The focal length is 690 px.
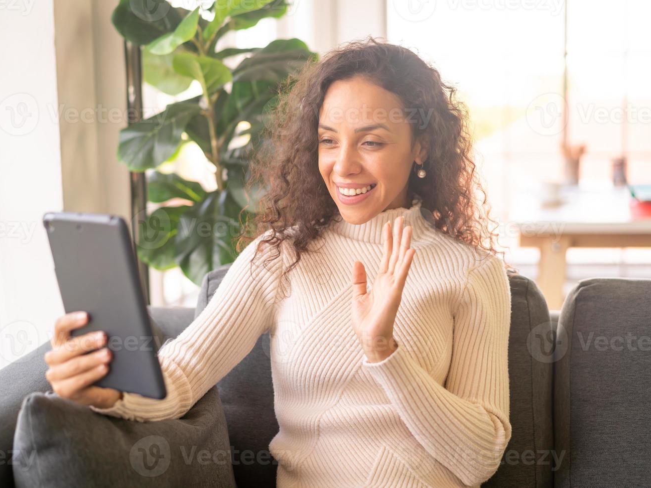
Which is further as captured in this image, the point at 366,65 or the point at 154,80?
the point at 154,80

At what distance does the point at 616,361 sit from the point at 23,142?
5.84ft

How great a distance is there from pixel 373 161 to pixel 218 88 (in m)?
1.12

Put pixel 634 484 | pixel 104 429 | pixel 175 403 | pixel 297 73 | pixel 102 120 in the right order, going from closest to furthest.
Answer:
1. pixel 104 429
2. pixel 175 403
3. pixel 634 484
4. pixel 297 73
5. pixel 102 120

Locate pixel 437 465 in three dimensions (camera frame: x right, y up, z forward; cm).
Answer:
(22, -44, 138)

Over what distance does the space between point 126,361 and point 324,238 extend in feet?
2.20

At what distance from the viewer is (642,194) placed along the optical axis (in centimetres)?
331

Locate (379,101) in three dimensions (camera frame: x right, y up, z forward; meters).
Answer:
(0.11, 0.29, 1.41)

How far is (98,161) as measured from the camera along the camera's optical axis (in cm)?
244

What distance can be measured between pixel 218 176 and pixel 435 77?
1.11m

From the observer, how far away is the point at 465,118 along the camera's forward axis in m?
1.65

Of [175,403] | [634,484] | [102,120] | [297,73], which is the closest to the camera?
[175,403]

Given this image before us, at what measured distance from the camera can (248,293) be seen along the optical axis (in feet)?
4.73

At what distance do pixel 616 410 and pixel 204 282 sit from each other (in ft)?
3.39

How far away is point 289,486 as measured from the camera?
1.43 meters

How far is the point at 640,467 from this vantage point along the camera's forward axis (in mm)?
1543

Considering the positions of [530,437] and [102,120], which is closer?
[530,437]

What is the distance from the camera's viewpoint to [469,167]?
1.66 meters

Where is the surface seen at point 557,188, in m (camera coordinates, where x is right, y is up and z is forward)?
(1.21, 0.29, 3.60)

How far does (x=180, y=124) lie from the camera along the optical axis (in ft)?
7.34

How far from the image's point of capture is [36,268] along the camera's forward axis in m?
2.17

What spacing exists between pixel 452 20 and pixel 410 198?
3.64 meters

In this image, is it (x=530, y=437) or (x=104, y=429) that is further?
(x=530, y=437)
